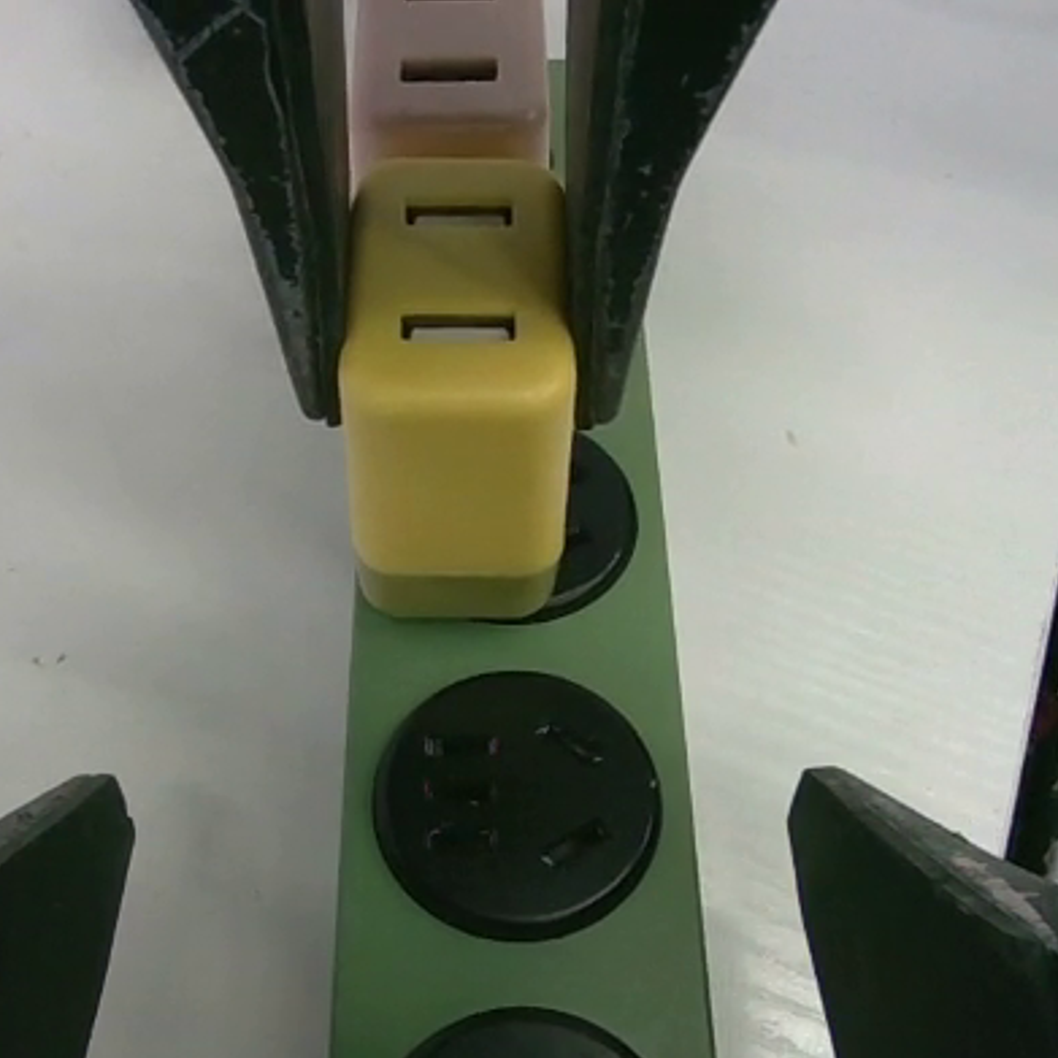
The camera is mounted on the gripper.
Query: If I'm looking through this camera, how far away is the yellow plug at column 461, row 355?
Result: Approximately 12.5cm.
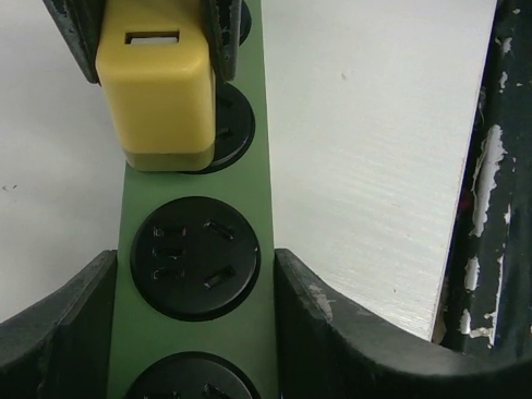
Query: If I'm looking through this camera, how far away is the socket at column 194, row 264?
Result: Approximately 13.0cm.
